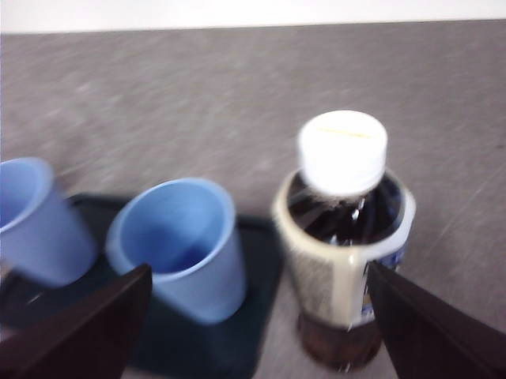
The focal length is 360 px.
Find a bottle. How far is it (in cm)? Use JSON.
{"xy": [343, 211], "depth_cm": 13.8}
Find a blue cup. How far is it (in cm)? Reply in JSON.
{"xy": [176, 228], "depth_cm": 28.7}
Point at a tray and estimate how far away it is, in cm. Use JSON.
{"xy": [178, 347], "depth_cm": 29.0}
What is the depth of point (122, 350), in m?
0.102
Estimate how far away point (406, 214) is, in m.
0.147
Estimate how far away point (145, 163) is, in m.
0.442
